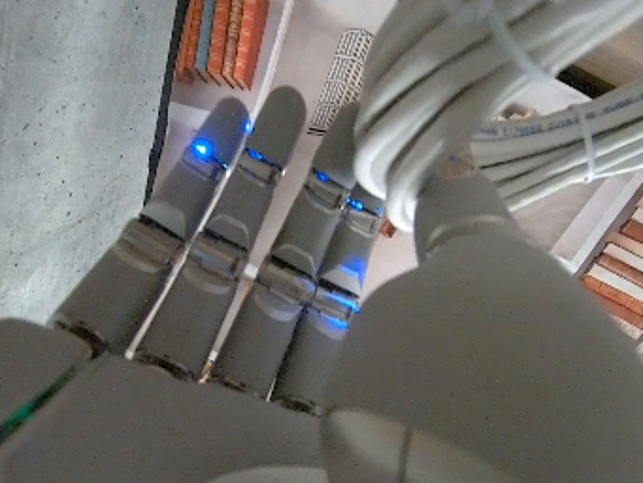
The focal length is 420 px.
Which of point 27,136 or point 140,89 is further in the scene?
point 140,89

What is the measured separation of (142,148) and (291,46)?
512 mm

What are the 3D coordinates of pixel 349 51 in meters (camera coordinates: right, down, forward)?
(0.035, -0.225, 0.570)

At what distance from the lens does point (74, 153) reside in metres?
0.648

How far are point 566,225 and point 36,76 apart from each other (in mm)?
716

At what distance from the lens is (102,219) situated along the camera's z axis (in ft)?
2.771

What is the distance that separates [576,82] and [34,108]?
0.678 m

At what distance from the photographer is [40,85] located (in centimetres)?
51.4

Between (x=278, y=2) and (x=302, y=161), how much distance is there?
0.596 feet

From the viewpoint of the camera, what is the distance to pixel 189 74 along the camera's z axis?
53.2 centimetres

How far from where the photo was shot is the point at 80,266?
810 millimetres

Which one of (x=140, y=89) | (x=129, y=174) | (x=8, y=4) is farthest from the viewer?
(x=129, y=174)

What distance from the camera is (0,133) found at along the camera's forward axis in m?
0.469

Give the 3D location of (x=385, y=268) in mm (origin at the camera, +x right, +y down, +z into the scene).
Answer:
(99, 42, 659)

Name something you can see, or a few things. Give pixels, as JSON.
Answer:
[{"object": "cable", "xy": [615, 66]}]

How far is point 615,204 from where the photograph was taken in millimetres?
605

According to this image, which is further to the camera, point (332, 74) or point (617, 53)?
point (332, 74)

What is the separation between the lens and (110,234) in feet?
2.997
